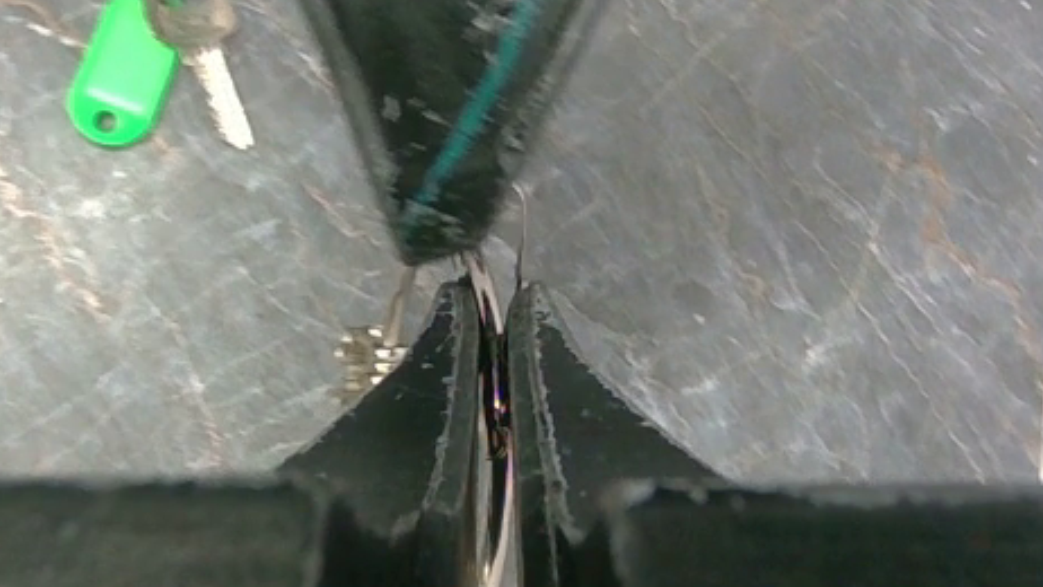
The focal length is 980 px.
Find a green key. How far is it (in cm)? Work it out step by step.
Location: (129, 64)
Opposite edges: (98, 144), (147, 18)
Apparent size = sqrt((147 - 98)**2 + (144 - 18)**2) = 135 px
True size ~ 3.8 cm
Depth = focal length * true size / apparent size = 980 * 3.8 / 135 = 27.6 cm
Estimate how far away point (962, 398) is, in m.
0.314
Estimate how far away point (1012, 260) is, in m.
0.334
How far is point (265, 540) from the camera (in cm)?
3.3
